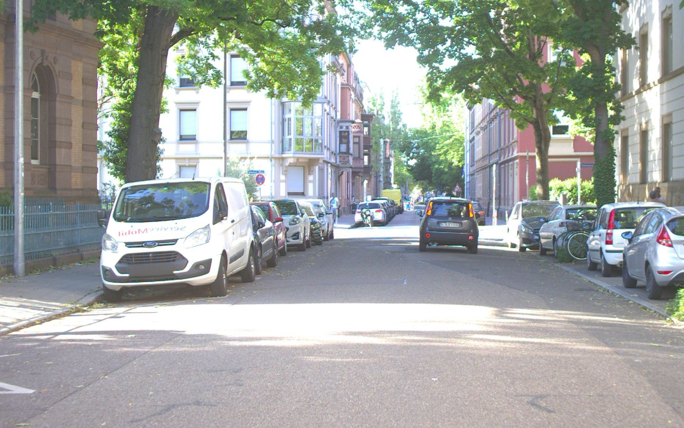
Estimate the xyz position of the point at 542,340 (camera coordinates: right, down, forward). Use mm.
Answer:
(2156, 1350, 13488)

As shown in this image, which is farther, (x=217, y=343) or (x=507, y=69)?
(x=507, y=69)

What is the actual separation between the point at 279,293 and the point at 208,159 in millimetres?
56737

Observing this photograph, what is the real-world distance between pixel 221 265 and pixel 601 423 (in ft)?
38.4

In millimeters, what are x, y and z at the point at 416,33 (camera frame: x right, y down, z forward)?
(2716, -6511, 45581)

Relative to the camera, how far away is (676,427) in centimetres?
848

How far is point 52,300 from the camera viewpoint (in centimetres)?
1906

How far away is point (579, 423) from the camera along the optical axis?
28.0 feet

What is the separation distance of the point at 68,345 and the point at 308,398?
4838 millimetres

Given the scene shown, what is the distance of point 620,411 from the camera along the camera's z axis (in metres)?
9.10

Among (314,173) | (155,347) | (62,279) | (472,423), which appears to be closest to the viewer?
(472,423)

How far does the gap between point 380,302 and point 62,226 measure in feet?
33.3

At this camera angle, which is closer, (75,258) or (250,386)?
(250,386)

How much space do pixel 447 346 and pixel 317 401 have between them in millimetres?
3492

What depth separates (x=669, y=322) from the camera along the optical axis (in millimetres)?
16431

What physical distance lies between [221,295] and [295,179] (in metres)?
55.1

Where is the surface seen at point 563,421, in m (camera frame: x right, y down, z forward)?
(1.51, 1.41, 8.55)

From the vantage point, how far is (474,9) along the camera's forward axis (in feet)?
143

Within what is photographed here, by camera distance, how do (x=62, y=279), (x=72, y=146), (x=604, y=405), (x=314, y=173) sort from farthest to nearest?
(x=314, y=173) → (x=72, y=146) → (x=62, y=279) → (x=604, y=405)

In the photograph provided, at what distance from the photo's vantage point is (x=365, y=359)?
38.3ft

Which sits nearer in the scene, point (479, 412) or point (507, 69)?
point (479, 412)

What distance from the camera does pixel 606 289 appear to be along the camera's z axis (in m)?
22.6

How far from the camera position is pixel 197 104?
76.5 meters
